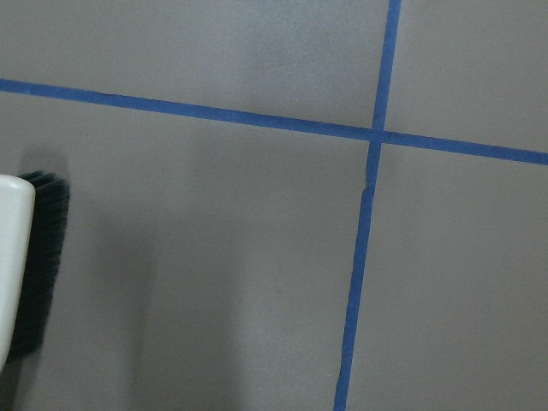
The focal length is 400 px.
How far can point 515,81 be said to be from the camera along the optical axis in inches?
12.94

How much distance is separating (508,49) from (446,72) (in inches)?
2.19

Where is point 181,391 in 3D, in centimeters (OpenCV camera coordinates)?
(-7.7, 15.4, 32.5)

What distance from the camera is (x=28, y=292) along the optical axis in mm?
319

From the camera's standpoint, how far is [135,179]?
1.070 ft

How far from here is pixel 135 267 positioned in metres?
0.326

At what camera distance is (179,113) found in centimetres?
32.6

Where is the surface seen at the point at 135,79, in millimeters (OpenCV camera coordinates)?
(-115, -103, 326)

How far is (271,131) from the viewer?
1.073 ft

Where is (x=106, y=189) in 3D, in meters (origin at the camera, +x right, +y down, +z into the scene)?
(-0.139, -0.012, 0.326)

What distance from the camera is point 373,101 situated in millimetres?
328

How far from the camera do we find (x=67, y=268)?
1.068 ft

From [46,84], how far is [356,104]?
0.256 m

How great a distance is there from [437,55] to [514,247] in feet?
0.565

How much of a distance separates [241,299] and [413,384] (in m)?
0.158

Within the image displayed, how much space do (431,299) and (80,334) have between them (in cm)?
29.2

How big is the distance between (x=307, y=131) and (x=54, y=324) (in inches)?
10.34

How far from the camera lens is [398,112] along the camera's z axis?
1.075ft
